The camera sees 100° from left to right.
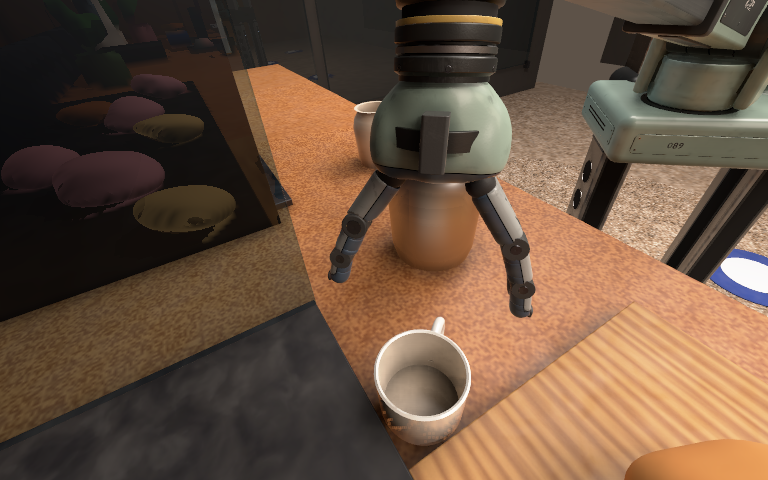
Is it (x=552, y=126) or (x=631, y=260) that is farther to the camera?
(x=552, y=126)

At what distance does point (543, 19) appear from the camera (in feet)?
12.847

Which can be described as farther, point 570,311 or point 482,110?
point 570,311

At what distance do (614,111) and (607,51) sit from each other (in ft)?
20.370

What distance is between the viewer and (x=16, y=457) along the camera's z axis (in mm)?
297

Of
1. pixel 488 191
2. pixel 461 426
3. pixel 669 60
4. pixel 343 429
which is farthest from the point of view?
pixel 669 60

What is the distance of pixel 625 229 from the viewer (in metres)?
2.014

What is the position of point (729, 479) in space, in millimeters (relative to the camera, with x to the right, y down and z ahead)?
(193, 134, 180)

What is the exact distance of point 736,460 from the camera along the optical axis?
18.8 centimetres

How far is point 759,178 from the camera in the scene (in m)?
0.805

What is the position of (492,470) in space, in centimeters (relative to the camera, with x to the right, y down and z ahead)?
(9.2, 19.6, 27.4)

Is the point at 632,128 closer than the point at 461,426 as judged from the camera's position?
No

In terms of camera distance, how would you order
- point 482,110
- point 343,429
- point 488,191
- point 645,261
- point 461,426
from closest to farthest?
1. point 482,110
2. point 488,191
3. point 343,429
4. point 461,426
5. point 645,261

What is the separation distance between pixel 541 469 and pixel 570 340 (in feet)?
0.539

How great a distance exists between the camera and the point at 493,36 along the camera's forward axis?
166mm

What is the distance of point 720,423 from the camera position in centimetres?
29.1

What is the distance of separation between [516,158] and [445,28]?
2.988 meters

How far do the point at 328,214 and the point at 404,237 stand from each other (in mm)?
219

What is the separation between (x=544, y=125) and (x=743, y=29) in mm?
3314

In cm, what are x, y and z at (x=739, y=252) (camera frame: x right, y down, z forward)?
(197.1, 6.9, 178.6)

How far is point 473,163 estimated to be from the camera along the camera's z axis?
19.0 cm

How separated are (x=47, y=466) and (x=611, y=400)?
525mm

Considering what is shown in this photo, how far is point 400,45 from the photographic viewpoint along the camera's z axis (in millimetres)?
180
